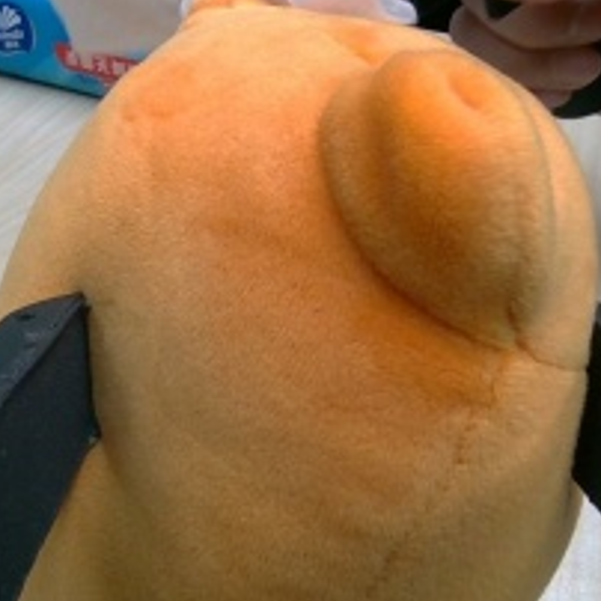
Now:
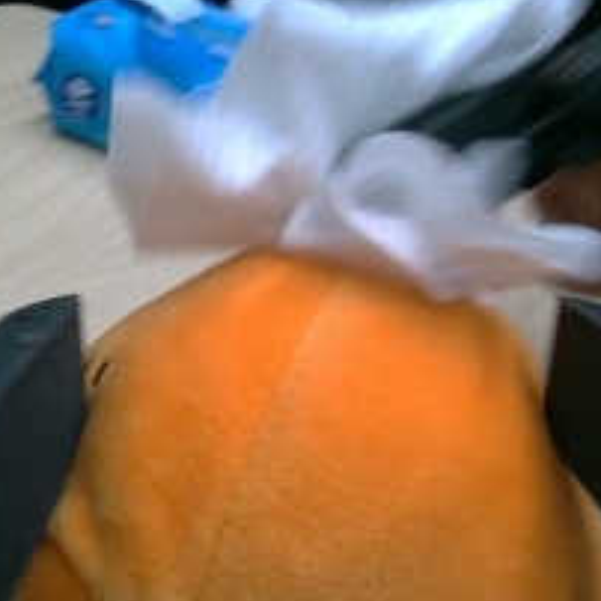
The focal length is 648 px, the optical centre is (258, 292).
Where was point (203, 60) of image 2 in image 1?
out of view
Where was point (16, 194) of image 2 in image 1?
out of view
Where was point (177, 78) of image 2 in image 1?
out of view
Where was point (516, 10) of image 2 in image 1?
out of view
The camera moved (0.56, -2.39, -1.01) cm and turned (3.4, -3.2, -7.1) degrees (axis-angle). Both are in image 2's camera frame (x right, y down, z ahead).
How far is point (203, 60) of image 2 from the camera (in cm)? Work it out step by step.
Match in image 1: out of view, so can't triangulate
Estimated depth ≈ 34.4 cm
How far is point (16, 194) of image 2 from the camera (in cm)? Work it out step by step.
Match in image 1: out of view, so can't triangulate
Estimated depth ≈ 35.1 cm
